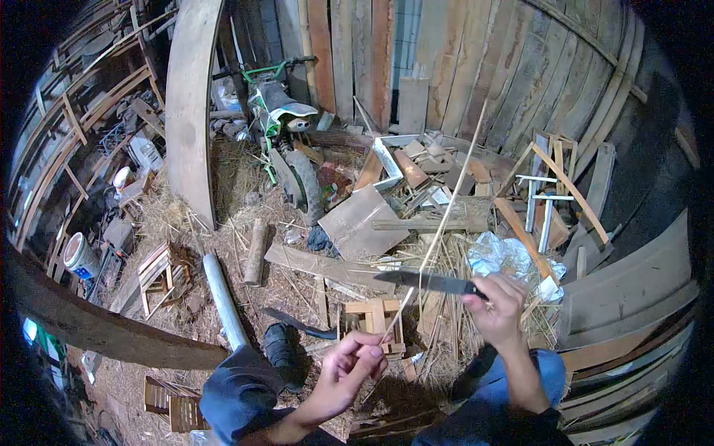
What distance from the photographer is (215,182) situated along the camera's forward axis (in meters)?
1.120

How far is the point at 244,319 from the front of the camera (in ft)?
2.594

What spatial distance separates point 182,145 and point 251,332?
1038 millimetres

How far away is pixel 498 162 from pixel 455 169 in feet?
1.194

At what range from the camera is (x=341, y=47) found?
993 millimetres

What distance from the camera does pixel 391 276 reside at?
22.7cm

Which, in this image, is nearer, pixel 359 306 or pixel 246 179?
pixel 359 306

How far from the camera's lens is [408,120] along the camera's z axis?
4.229ft

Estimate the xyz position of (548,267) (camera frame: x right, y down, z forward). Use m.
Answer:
(0.968, 0.211, 0.850)

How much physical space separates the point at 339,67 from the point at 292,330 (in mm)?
1391

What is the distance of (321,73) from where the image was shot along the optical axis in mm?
1165

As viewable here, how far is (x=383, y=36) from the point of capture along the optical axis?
2.885 ft

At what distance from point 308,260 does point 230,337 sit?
18.40 inches

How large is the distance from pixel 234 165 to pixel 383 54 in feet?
3.468

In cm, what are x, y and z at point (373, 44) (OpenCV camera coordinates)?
(8.5, -98.1, 93.9)

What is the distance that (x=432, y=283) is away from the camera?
247mm

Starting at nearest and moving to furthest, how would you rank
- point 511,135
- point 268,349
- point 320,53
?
point 268,349, point 320,53, point 511,135

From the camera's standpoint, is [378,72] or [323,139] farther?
[323,139]

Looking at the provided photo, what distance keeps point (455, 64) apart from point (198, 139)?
1.408 meters

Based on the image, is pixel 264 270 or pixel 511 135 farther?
pixel 511 135

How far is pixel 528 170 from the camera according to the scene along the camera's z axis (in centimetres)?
121.4

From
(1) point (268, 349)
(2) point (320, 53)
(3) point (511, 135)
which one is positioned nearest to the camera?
(1) point (268, 349)

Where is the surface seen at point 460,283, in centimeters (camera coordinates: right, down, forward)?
(12.2, 6.9, 24.8)
